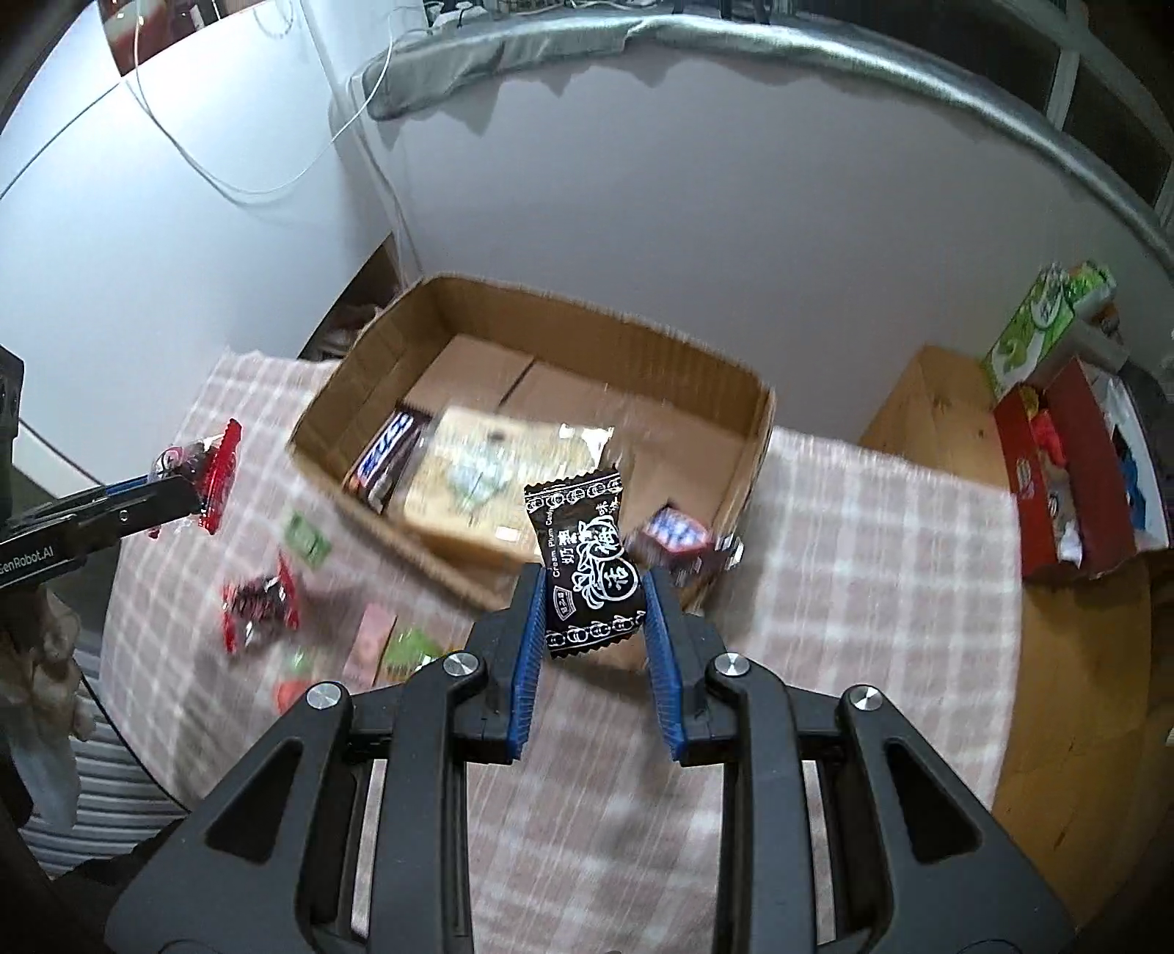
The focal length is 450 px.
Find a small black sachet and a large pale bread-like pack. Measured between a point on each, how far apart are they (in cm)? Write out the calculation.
Small black sachet: pixel (588, 569), depth ~ 11.4 cm
Large pale bread-like pack: pixel (485, 470), depth ~ 24.6 cm
Offset in the image plane ~ 6.2 cm
Depth offset = 24.6 - 11.4 = 13.2 cm
Distance = sqrt(offset in the image plane**2 + depth offset**2) = sqrt(6.2**2 + 13.2**2) = 14.6 cm
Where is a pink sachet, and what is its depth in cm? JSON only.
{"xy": [371, 639], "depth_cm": 24.1}
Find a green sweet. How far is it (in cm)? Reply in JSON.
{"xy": [305, 540], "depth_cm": 27.7}
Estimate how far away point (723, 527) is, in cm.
19.5
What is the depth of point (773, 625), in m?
0.23
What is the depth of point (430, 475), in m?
0.25
